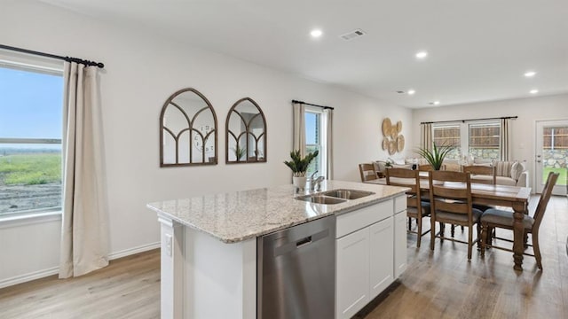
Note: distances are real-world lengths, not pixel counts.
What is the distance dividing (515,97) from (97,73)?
9.19m

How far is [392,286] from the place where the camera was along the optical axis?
259 cm

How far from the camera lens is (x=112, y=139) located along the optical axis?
3.12 meters

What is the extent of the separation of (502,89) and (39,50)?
8140 mm

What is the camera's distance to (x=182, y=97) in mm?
3684

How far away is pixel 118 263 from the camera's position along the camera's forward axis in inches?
120

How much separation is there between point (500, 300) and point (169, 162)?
361 centimetres

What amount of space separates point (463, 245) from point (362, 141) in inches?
152

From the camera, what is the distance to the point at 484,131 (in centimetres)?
845

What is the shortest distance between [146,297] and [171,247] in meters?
1.05

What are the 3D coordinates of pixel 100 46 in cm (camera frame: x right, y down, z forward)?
(-195, -120, 305)

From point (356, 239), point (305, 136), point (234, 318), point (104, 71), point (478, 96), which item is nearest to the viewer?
point (234, 318)

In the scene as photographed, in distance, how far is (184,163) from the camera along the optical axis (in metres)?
3.72

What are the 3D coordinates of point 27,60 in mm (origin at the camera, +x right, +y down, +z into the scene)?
(-2342, -905, 2627)

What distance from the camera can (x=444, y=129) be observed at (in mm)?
9133

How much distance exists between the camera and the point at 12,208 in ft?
8.76

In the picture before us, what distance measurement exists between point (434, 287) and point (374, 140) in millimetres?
5471

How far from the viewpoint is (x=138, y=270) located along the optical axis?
289cm

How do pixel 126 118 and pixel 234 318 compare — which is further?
pixel 126 118

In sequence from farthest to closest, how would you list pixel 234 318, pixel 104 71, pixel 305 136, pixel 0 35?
pixel 305 136 → pixel 104 71 → pixel 0 35 → pixel 234 318

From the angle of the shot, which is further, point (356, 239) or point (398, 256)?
point (398, 256)

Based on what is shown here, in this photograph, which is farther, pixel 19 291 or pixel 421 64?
pixel 421 64

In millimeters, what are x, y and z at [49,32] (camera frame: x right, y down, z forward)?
(-2235, -1212, 2734)
